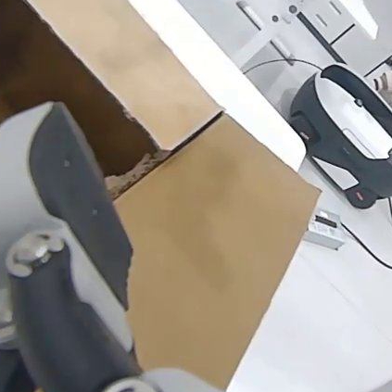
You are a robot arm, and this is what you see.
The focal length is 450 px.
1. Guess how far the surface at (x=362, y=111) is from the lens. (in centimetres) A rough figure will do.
Approximately 203 centimetres.
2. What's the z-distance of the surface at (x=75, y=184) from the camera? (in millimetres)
About 109 millimetres from the camera.
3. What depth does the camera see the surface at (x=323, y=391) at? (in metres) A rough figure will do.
Around 1.51 metres.
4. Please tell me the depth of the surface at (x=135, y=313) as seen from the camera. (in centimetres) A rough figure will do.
It's about 26 centimetres away.
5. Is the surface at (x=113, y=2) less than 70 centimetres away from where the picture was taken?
Yes.
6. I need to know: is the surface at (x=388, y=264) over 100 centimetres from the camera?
Yes.
